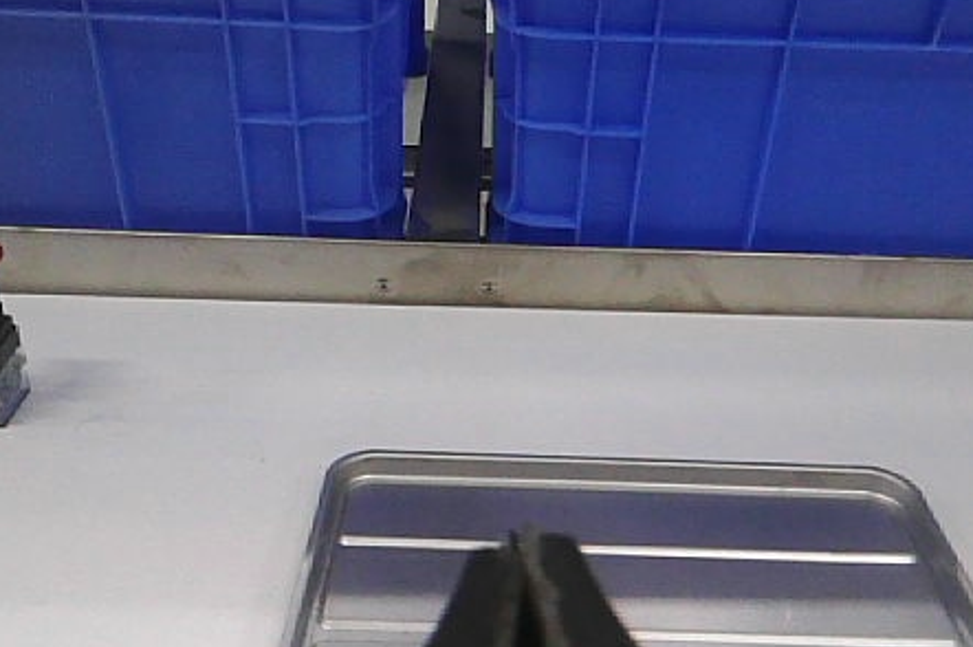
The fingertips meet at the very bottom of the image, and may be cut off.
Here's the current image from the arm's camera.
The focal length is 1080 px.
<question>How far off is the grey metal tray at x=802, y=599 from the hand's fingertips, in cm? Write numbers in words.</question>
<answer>thirty centimetres</answer>
